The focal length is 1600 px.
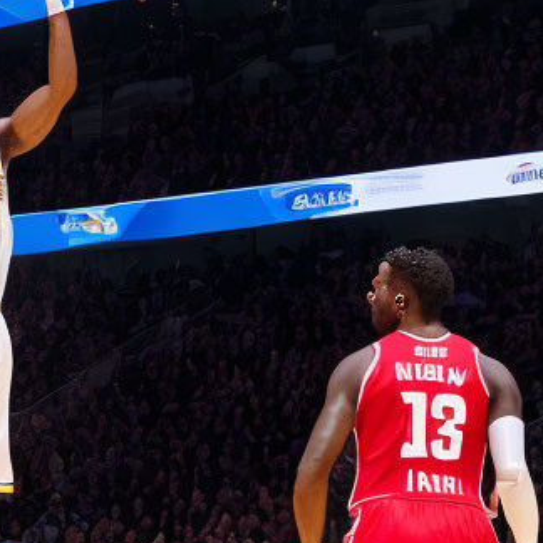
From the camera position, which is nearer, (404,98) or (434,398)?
(434,398)

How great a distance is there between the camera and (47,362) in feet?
71.9

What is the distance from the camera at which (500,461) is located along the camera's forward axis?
442 cm

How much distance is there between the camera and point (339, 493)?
17.8m

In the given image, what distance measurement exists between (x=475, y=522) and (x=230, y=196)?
15901 millimetres

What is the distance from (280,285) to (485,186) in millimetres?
3442

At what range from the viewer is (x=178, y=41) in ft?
78.2

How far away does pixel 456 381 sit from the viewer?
4.49 m

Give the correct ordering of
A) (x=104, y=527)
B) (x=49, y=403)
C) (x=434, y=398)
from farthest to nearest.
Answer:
(x=49, y=403), (x=104, y=527), (x=434, y=398)

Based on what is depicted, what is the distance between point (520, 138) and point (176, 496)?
5892mm

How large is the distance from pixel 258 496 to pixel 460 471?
1296 cm

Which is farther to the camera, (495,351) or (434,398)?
(495,351)

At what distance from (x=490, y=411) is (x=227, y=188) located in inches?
652

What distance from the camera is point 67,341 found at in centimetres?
2203

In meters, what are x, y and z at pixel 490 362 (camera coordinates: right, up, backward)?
(0.63, -0.26, -4.57)

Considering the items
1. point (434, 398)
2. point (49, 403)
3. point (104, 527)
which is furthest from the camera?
point (49, 403)

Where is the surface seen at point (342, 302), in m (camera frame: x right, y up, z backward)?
(0.87, -0.38, -19.64)

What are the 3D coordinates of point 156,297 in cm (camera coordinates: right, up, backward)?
(-157, -36, -2200)

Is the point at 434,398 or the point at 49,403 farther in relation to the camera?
the point at 49,403

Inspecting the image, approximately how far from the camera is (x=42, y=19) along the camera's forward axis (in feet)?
82.4

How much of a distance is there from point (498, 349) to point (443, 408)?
13898 millimetres

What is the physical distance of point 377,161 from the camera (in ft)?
66.5

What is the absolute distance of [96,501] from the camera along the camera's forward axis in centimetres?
1888
